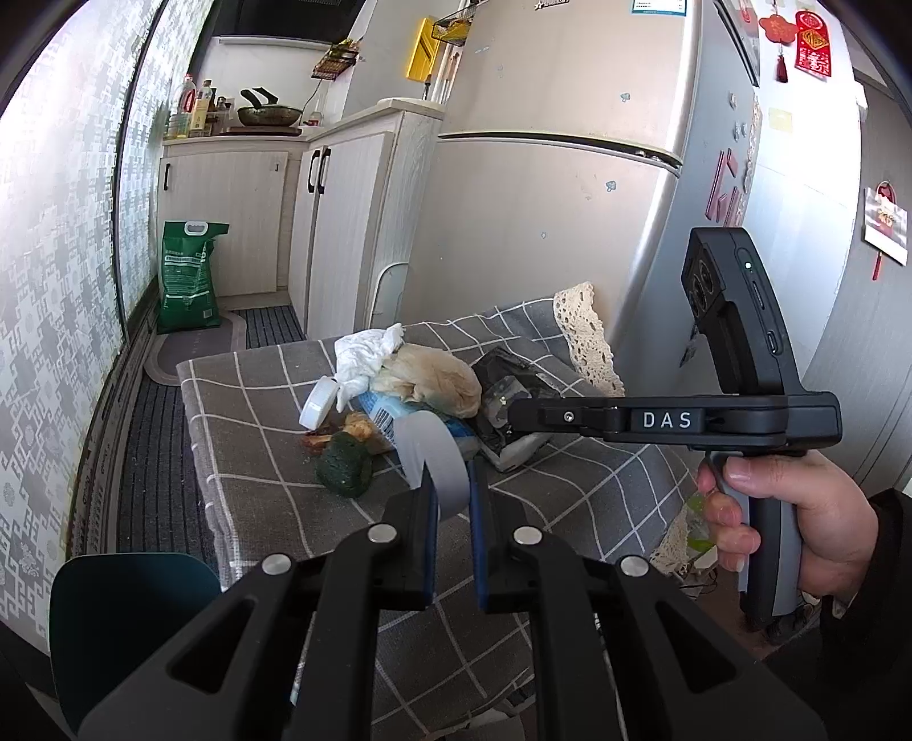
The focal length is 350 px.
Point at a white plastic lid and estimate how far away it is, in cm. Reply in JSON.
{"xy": [431, 456], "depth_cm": 10.4}
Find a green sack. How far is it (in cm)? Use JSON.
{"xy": [188, 274], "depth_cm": 96.4}
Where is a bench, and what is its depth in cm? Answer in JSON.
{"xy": [257, 434], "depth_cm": 15.5}
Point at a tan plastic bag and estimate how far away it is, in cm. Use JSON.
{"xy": [436, 382], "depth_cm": 17.7}
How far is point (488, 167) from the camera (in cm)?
39.2
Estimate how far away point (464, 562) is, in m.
0.126
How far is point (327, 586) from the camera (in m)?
0.059
